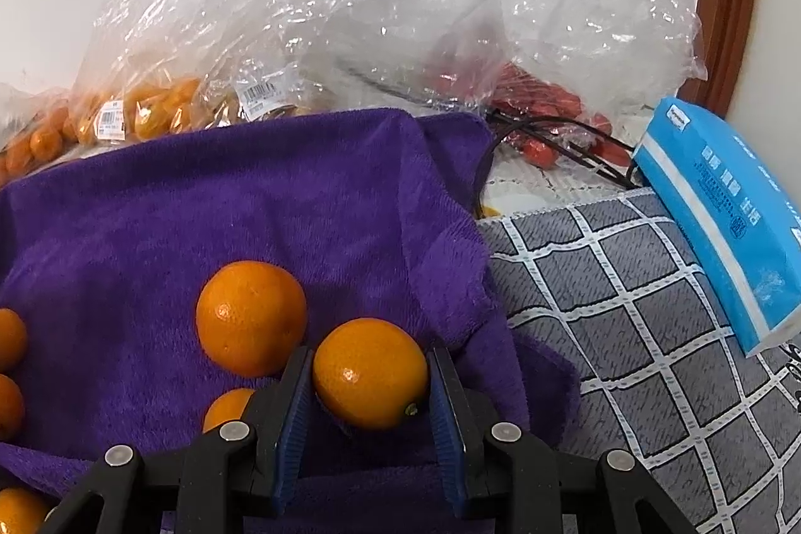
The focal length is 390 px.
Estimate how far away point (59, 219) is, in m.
0.22
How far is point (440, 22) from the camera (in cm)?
20.1
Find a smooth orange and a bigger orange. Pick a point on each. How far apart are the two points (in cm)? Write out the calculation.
Smooth orange: pixel (371, 379), depth ≈ 10.0 cm
Bigger orange: pixel (251, 317), depth ≈ 12.2 cm
Difference in the image plane ≈ 4.1 cm
Depth difference = 12.2 - 10.0 = 2.2 cm
Total distance = √(difference in the image plane² + depth difference²) = √(4.1² + 2.2²) = 4.7 cm
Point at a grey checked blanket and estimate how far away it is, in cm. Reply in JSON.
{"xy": [647, 335], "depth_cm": 14.3}
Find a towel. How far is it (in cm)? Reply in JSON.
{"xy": [237, 209], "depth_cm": 21.2}
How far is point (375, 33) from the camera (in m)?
0.22
